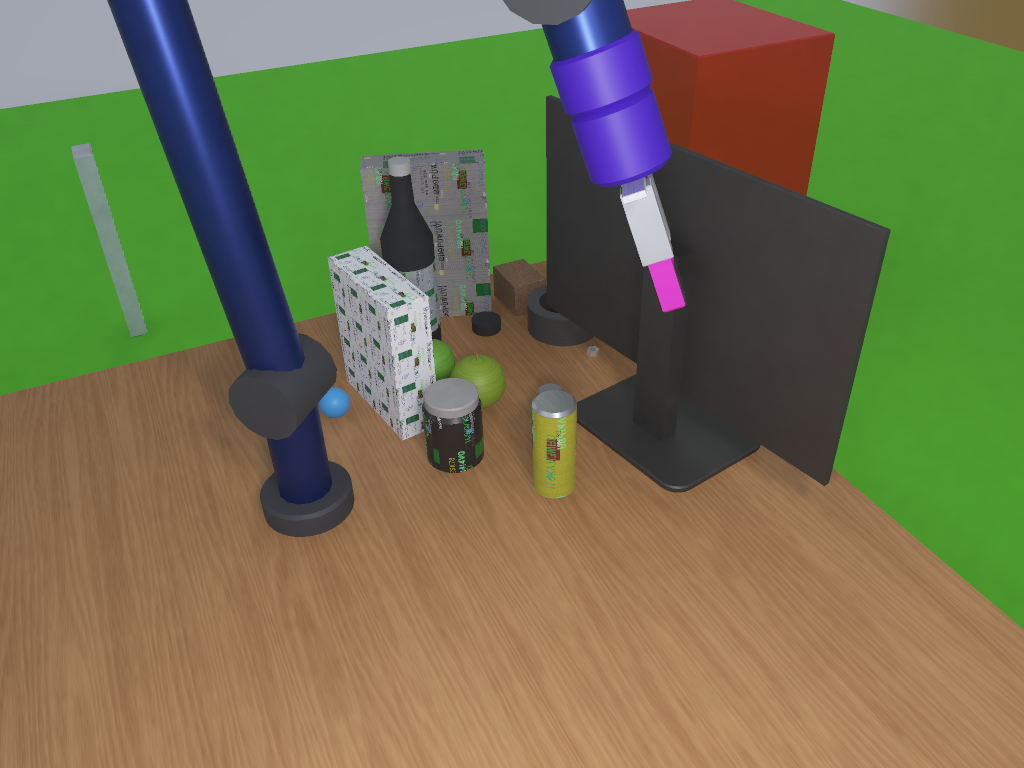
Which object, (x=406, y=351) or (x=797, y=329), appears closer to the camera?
(x=797, y=329)

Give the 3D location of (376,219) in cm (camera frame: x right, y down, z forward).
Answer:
(-20.5, -24.9, 135.0)

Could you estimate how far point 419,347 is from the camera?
1142 mm

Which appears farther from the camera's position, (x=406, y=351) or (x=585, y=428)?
(x=585, y=428)

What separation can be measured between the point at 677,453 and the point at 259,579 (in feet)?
1.757

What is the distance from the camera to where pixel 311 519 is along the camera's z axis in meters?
1.042

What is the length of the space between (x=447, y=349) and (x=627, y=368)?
0.886 ft

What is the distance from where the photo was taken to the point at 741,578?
992 mm

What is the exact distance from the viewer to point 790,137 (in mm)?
2512

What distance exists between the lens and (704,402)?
111.3 cm

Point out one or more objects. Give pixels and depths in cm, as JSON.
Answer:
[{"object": "box", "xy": [516, 284], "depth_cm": 143.1}, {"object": "can", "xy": [554, 443], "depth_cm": 104.7}]

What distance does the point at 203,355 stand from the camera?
1386 millimetres

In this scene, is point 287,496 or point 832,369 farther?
point 287,496

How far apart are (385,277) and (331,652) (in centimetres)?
47.3

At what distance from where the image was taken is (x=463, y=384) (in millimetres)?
1127

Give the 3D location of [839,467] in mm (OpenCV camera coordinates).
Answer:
(838, 214, 2287)

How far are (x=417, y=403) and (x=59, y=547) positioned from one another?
461 mm

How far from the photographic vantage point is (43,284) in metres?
3.183
